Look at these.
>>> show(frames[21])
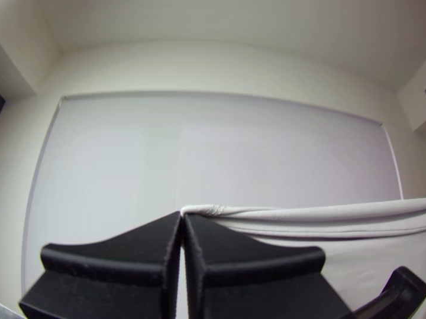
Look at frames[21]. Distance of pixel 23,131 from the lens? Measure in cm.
56 cm or so.
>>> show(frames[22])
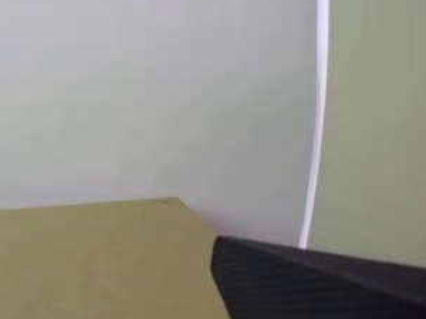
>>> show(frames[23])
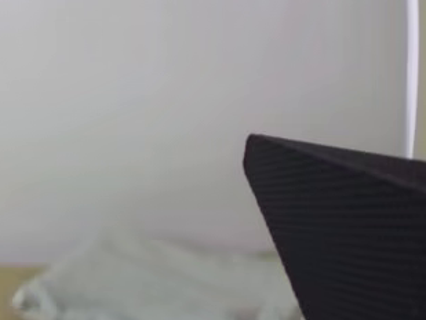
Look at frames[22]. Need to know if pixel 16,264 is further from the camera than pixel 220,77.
no
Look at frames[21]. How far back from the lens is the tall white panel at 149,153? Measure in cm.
63 cm from the camera.
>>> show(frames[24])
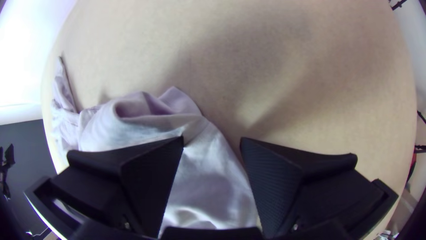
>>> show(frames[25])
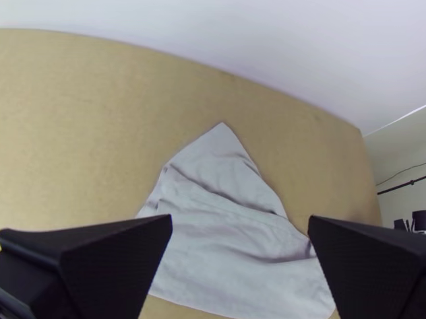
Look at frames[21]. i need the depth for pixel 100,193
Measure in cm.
56 cm, roughly.
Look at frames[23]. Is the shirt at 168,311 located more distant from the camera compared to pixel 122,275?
no
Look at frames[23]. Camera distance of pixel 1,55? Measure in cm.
I'd estimate 54 cm.
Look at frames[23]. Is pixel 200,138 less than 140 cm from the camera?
yes
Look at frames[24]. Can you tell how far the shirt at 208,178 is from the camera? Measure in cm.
That's 11 cm.
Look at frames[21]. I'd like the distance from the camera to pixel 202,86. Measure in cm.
Close to 73 cm.
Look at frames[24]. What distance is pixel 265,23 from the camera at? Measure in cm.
It's 10 cm away.
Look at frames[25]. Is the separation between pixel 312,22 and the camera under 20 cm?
no
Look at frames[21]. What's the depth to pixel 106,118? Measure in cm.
65 cm from the camera.
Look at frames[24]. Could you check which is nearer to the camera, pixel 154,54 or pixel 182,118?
Pixel 182,118 is in front.
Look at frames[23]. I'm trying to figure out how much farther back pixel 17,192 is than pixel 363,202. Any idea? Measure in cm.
Pixel 17,192 sits 52 cm further back.
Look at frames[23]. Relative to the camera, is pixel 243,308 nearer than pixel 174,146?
yes
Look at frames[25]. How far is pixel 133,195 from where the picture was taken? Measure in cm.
Looks like 32 cm.
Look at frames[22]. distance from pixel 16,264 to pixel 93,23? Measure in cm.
The distance is about 30 cm.
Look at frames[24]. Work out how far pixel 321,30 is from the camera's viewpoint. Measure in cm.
Roughly 9 cm.
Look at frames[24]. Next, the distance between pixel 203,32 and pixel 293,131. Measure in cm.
Somewhere around 11 cm.
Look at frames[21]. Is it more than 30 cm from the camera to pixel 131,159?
yes
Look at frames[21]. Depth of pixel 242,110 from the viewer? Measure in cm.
Roughly 73 cm from the viewpoint.
